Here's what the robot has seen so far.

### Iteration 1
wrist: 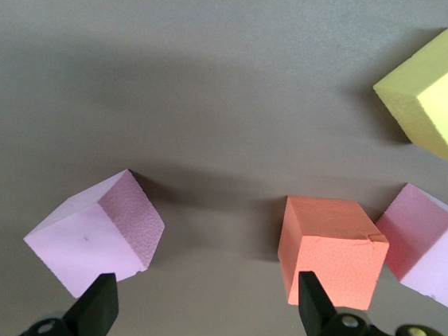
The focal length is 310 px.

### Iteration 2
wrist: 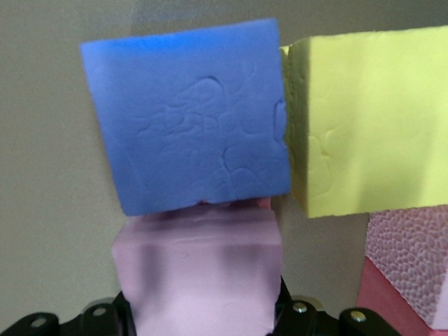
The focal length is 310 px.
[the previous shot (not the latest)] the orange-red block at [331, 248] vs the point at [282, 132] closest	orange-red block at [331, 248]
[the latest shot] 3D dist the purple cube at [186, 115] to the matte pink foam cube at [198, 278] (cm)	5.8
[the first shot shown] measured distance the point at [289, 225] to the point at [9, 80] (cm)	24.0
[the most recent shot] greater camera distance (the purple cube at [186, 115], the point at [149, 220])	point at [149, 220]
